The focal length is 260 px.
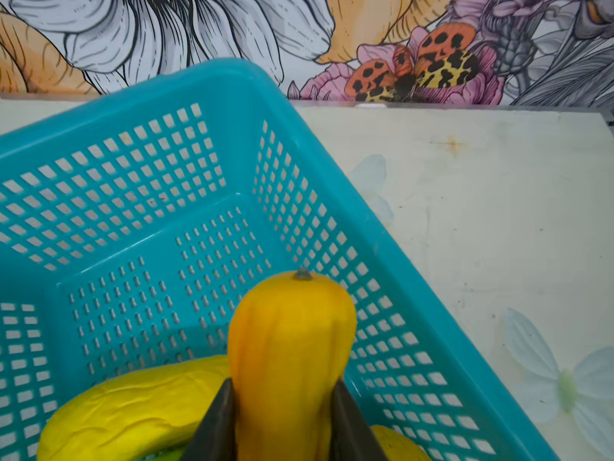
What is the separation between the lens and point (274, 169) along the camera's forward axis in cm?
19.9

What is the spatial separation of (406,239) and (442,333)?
147 mm

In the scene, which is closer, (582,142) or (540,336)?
(540,336)

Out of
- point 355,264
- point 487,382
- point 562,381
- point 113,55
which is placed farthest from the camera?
point 113,55

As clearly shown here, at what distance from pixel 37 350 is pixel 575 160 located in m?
0.56

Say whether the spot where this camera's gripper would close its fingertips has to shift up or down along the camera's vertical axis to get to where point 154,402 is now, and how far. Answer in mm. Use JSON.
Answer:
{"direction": "down", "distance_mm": 44}

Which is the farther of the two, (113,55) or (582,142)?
(582,142)

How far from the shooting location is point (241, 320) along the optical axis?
0.08 meters

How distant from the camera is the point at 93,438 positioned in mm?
132

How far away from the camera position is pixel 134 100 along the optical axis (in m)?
0.17

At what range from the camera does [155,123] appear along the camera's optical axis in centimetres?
18.1

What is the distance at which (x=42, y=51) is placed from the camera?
0.893 feet

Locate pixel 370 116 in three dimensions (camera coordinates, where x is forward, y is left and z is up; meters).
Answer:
(0.326, -0.073, 0.126)

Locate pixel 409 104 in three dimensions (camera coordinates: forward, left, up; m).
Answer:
(0.361, -0.131, 0.153)

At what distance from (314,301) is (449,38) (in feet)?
1.12

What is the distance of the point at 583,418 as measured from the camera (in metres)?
0.22

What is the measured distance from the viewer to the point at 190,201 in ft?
0.77

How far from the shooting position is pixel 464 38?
30.6 cm

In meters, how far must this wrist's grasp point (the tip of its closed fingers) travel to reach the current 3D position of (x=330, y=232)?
0.10

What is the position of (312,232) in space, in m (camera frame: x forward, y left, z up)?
(0.190, -0.003, -0.002)

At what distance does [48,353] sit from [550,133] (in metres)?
0.55

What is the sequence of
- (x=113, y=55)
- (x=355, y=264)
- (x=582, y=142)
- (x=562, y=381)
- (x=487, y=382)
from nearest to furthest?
1. (x=487, y=382)
2. (x=355, y=264)
3. (x=562, y=381)
4. (x=113, y=55)
5. (x=582, y=142)

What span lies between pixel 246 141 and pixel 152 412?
0.634 feet

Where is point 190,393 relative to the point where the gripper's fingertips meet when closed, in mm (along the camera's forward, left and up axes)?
(64, 65, -43)

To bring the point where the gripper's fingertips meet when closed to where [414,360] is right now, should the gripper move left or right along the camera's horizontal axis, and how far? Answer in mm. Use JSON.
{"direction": "right", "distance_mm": 69}

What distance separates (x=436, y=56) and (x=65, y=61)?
0.43 metres
